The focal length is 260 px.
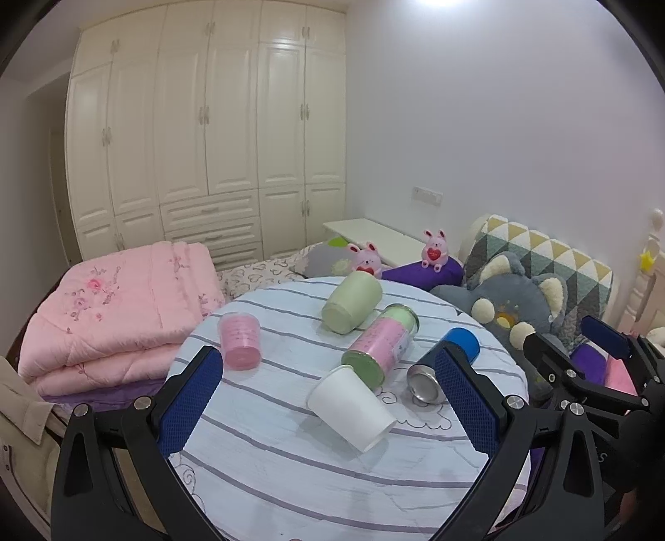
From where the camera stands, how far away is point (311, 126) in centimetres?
183.9

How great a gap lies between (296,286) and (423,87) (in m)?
1.465

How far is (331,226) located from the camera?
183.3 cm

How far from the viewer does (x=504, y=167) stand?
92.5 centimetres

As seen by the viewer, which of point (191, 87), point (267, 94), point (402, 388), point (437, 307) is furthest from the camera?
point (267, 94)

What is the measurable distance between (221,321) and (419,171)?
1.476 meters

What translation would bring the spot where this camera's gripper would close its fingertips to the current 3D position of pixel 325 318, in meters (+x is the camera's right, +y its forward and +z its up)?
(-0.002, 0.295, -0.041)

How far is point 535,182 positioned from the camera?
799mm

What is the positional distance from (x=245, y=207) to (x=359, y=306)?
1712 mm

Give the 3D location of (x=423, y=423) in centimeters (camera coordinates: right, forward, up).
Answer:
(11.9, 26.1, -18.3)

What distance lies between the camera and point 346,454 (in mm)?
229

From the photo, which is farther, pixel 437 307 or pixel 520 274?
pixel 520 274

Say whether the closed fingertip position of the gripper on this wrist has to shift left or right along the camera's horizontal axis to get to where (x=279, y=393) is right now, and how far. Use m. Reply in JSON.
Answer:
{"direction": "left", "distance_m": 0.062}

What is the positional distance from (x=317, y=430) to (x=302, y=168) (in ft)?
6.575

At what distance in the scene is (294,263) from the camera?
166.2cm

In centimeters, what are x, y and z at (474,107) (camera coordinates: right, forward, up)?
(75.7, 95.1, 85.5)

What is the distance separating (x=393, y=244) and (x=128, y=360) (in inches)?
57.59

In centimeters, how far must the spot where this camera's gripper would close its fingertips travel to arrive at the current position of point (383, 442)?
20.3

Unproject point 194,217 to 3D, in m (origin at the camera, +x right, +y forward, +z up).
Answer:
(-0.998, 1.712, 0.423)

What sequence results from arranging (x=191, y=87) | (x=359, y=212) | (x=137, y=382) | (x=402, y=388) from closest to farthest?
1. (x=402, y=388)
2. (x=137, y=382)
3. (x=191, y=87)
4. (x=359, y=212)

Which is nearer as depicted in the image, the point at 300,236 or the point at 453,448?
the point at 453,448

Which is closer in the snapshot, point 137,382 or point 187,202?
point 137,382

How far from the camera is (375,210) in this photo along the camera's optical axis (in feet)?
6.277

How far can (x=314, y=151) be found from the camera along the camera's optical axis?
76.60 inches

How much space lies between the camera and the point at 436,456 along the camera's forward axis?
0.215 m

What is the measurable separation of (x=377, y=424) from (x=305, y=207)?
6.679ft

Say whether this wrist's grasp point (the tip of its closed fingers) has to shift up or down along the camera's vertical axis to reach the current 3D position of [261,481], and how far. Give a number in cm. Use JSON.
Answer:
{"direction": "down", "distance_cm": 17.8}
